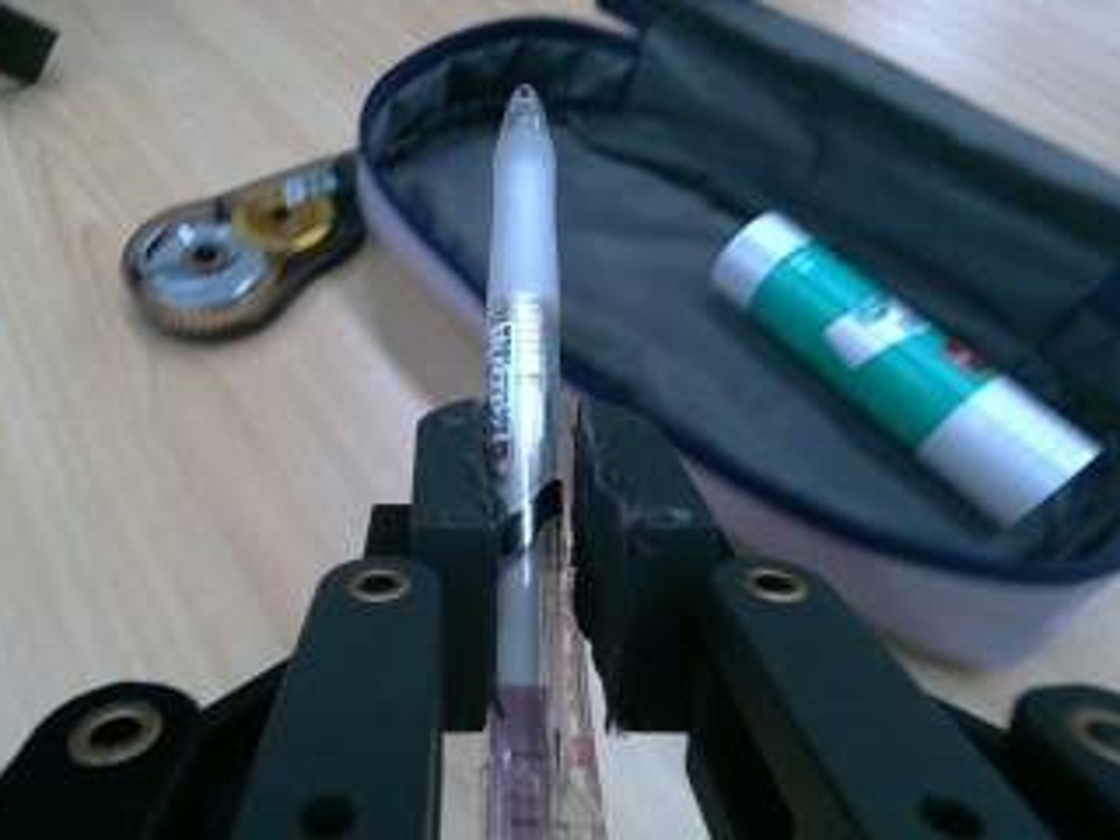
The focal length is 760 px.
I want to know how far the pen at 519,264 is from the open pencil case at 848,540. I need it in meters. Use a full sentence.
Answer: The direct distance between the pen at 519,264 and the open pencil case at 848,540 works out to 0.085 meters.
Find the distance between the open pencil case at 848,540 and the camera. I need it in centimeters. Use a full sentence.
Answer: From where the picture was taken, the open pencil case at 848,540 is about 14.8 centimeters away.
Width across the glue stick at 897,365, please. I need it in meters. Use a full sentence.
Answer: From the image, the width of the glue stick at 897,365 is estimated at 0.026 meters.
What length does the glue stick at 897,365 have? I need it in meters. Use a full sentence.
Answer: Physically, the glue stick at 897,365 is about 0.095 meters in length.
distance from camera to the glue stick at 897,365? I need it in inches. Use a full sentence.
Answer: Measured from the camera, the glue stick at 897,365 is 7.2 inches away.
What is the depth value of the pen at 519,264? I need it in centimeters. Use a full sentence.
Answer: The camera is separated from the pen at 519,264 by 12.7 centimeters.
